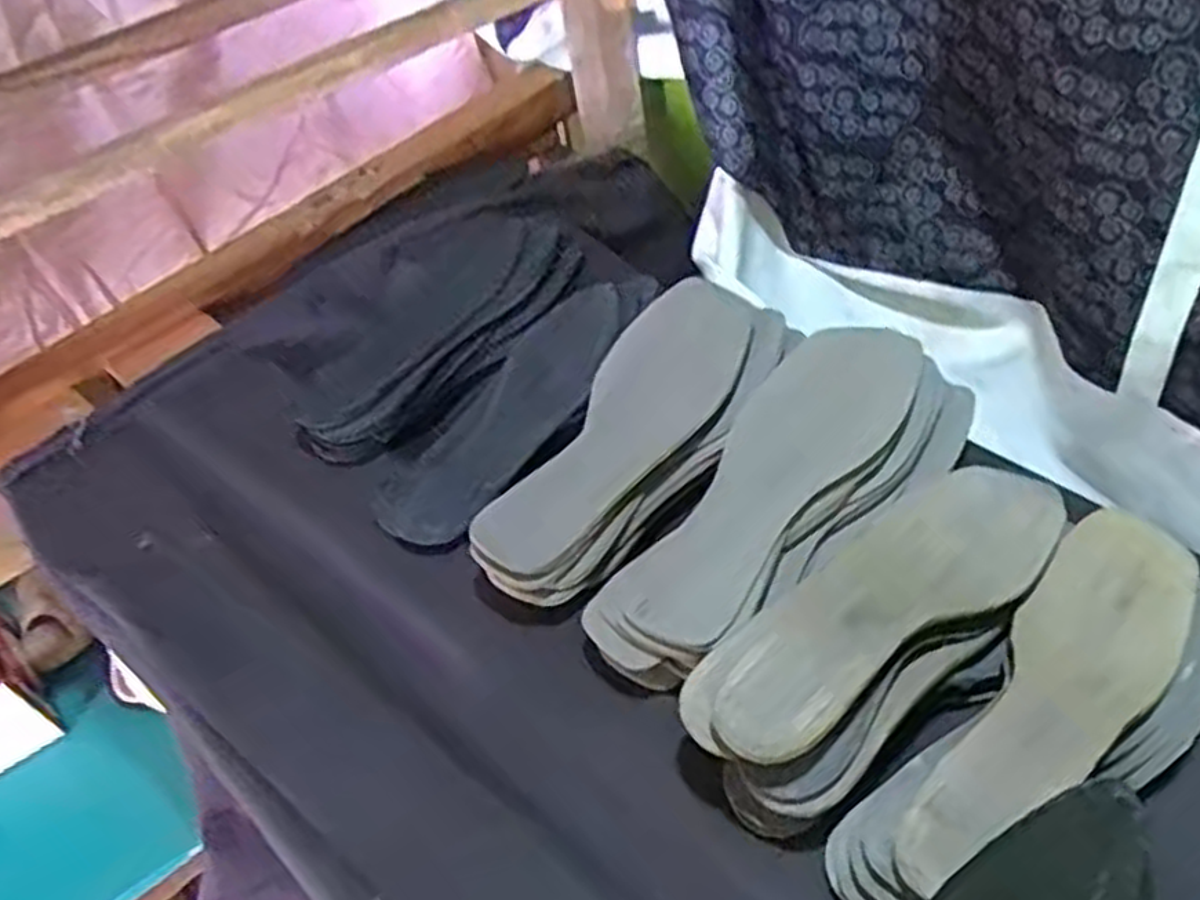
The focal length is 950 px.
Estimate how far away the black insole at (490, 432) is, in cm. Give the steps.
Edges: (393, 538), (636, 294)
Physical size ≈ 24.0 cm
Size in the image = √((636 - 393)² + (538 - 294)²) = 344 px
Depth = focal length × physical size / size in the image = 950 × 24.0 / 344 = 66.3 cm
